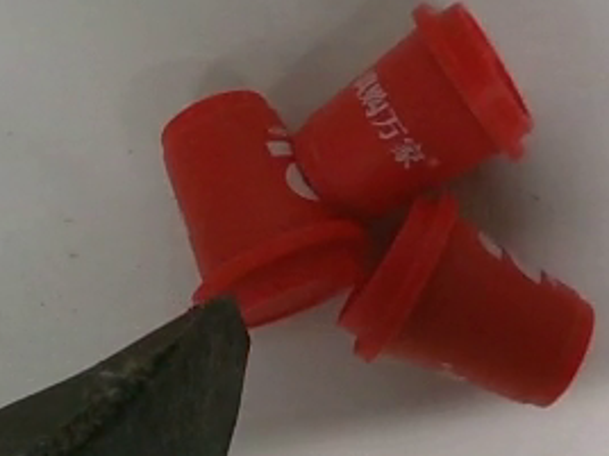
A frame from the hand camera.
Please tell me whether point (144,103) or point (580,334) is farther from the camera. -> point (144,103)
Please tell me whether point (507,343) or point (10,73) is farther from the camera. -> point (10,73)
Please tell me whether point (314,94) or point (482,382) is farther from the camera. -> point (314,94)
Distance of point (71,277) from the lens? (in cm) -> roughly 20.7 centimetres
